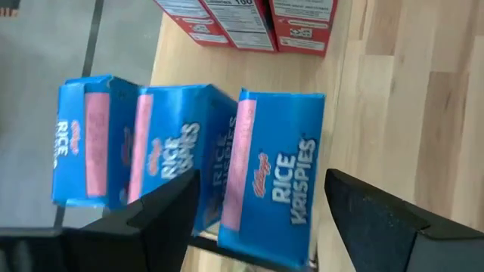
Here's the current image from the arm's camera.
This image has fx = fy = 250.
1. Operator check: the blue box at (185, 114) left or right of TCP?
Left.
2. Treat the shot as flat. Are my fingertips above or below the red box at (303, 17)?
Below.
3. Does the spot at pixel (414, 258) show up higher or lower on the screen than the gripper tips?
Lower.
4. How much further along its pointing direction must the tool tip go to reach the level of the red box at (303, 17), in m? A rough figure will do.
0.09 meters.
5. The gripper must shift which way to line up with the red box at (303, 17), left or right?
Right.
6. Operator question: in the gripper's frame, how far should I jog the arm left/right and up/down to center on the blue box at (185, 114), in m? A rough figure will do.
0.04 meters left, then 0.03 meters up.
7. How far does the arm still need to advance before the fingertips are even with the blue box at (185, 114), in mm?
14 millimeters.
